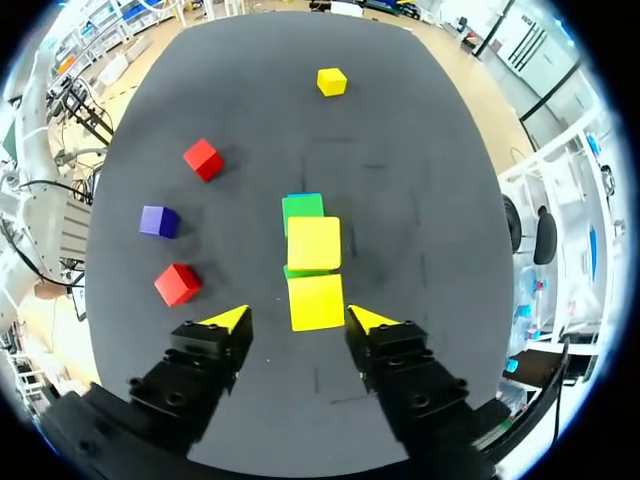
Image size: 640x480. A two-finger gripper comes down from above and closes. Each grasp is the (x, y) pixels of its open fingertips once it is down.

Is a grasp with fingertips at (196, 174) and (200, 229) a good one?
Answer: No

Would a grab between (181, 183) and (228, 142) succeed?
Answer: Yes

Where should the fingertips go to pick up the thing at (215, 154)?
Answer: [[188, 195], [228, 138]]

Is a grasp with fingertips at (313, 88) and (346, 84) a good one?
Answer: Yes

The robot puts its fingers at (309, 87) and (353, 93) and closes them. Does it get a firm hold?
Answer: Yes

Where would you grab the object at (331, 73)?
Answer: [[314, 74], [336, 100]]

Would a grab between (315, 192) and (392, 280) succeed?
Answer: No

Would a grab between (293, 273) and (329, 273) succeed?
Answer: No

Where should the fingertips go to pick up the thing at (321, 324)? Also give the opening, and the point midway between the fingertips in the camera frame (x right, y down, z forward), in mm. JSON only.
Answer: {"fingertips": [[274, 275], [348, 271]], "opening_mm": 52, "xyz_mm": [4, 28, 144]}

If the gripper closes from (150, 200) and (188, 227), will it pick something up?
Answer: Yes

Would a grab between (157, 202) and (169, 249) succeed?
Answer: Yes

